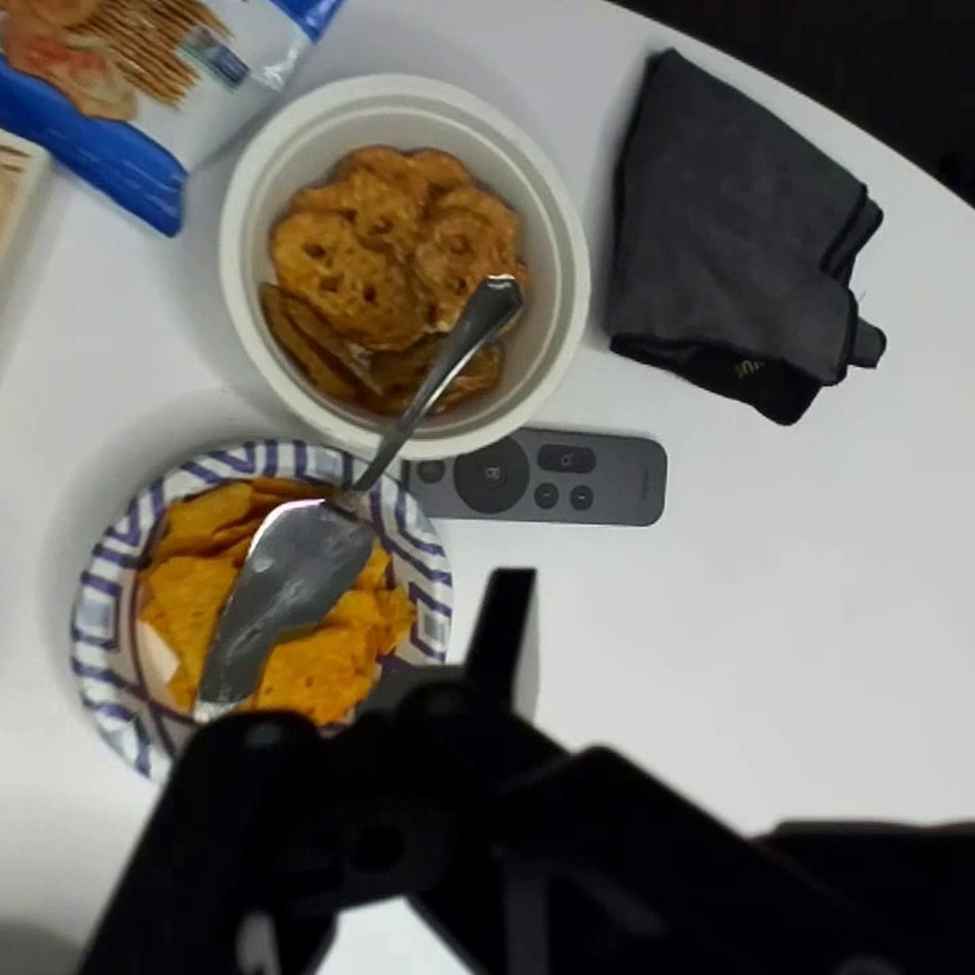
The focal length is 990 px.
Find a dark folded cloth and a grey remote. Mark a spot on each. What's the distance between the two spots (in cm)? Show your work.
Dark folded cloth: pixel (742, 244), depth ≈ 51.0 cm
Grey remote: pixel (580, 478), depth ≈ 50.2 cm
Offset in the image plane ≈ 14.6 cm
Depth offset = 51.0 − 50.2 = 0.8 cm
Total distance = √(offset in the image plane² + depth offset²) = √(14.6² + 0.8²) = 14.6 cm
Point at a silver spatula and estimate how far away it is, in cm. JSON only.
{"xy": [295, 576], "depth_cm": 42.3}
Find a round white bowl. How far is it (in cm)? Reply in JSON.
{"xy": [562, 259], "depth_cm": 44.2}
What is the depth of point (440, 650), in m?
0.47
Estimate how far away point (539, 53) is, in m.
0.49
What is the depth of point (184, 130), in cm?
39.4
